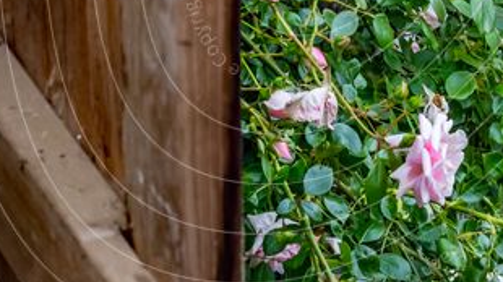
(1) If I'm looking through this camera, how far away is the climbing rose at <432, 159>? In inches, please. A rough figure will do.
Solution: Around 94 inches
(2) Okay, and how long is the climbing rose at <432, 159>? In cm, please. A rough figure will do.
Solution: Around 10 centimetres
